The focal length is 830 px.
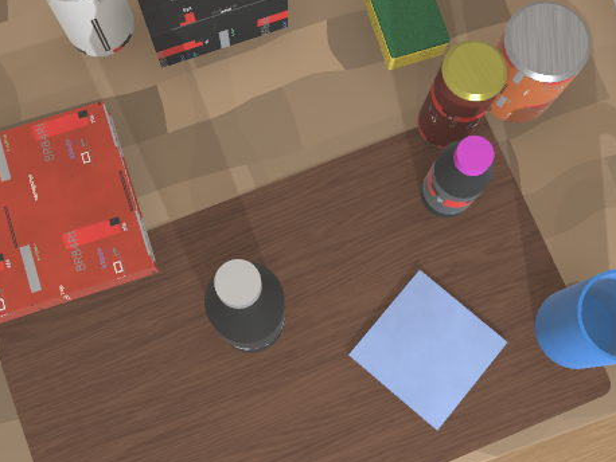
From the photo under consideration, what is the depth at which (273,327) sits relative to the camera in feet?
2.03

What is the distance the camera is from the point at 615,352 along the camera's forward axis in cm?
73.2

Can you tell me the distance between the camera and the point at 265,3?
2.484 ft

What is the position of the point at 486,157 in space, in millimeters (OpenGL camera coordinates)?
(142, 58, -667)

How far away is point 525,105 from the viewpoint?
0.76 meters

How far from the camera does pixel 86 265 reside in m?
0.73

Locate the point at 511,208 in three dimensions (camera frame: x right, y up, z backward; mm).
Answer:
(192, 21, -788)

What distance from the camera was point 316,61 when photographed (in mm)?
815

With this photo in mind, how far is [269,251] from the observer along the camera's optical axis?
30.43 inches

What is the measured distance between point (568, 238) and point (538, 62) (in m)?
0.18

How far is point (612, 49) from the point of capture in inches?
32.53

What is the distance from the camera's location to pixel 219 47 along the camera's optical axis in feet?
2.66

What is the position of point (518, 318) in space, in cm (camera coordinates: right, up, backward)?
(19.3, -8.1, -76.6)
